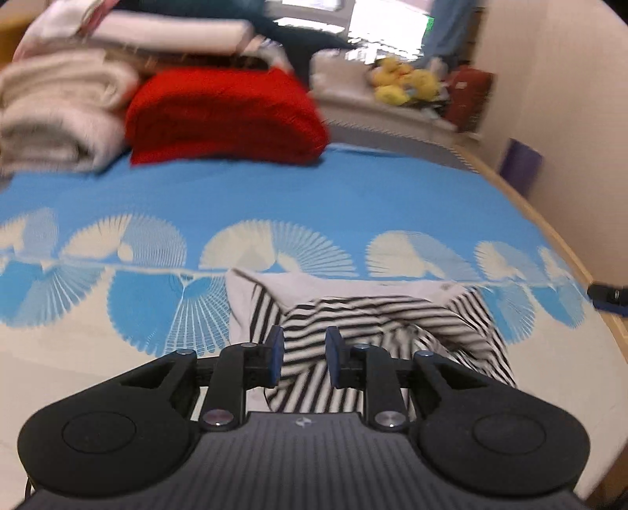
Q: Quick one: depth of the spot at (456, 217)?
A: 75.9 cm
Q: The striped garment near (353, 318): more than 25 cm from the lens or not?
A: Yes
